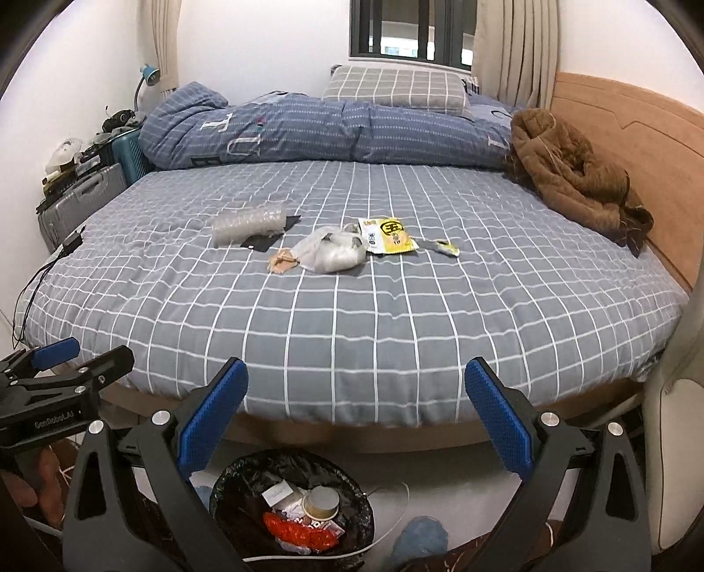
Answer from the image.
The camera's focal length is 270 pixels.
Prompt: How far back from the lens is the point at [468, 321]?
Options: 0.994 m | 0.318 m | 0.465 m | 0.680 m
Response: 0.318 m

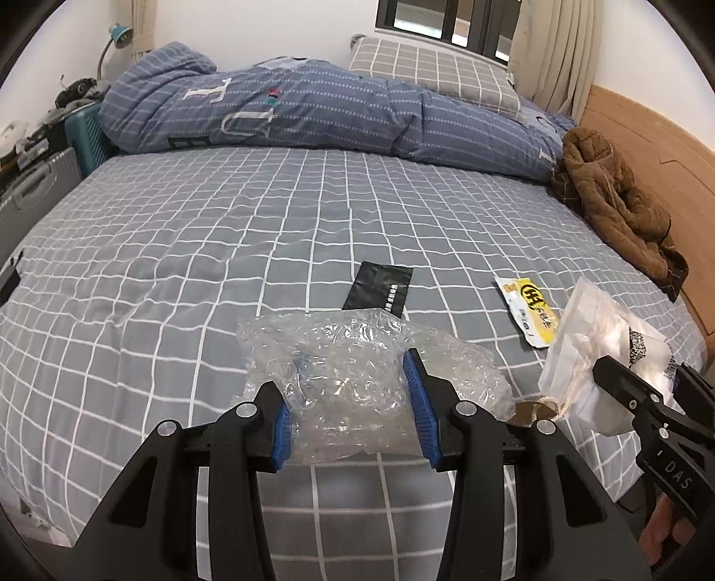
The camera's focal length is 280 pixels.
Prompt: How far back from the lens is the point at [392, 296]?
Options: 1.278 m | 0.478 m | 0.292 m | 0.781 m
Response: 0.292 m

